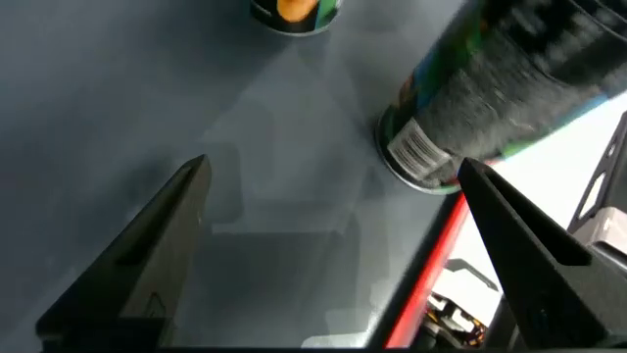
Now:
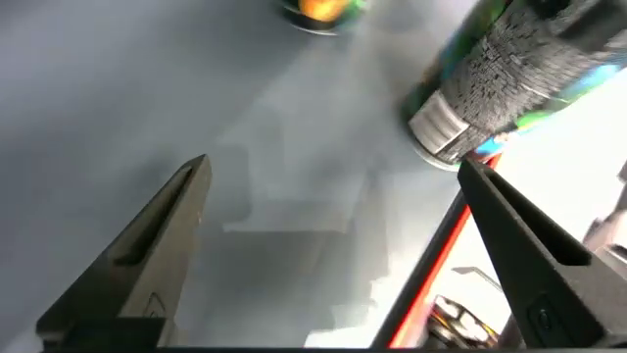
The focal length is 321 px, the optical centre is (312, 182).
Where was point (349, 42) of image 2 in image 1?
[325, 44]
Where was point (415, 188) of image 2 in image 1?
[397, 201]
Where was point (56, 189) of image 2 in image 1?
out of view
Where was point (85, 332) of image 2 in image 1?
on the gripper
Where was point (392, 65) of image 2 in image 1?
[369, 67]
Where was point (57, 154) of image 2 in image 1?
out of view
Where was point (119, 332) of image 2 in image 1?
on the gripper
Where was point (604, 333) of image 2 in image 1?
on the gripper
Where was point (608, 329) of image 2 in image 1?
on the gripper
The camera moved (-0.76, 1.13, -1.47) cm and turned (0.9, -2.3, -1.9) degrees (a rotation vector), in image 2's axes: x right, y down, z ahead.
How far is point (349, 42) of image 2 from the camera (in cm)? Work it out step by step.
Match in image 1: (325, 44)
Lens distortion: small
With the camera's turn undone = (325, 44) rotated by (-0.9, 2.3, 1.9) degrees = (342, 50)
Disparity in y = 50 - 42 = 8 px, too small to triangulate
Depth by eye ≈ 23.0 cm
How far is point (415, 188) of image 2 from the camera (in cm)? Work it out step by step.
Match in image 1: (397, 201)
Lens distortion: small
With the camera's turn undone = (397, 201) rotated by (-0.9, 2.3, 1.9) degrees = (410, 209)
Disparity in y = 209 - 188 = 21 px
Pixels from centre = 209 - 182 = 27 px
Depth = (focal length × move down - pixels from centre × move ahead) / disparity = (321 × 1.13 - 27 × (-1.47)) / 21 = (362.73 - (-39.69)) / 21 = 402.42 / 21 = 19.2 cm
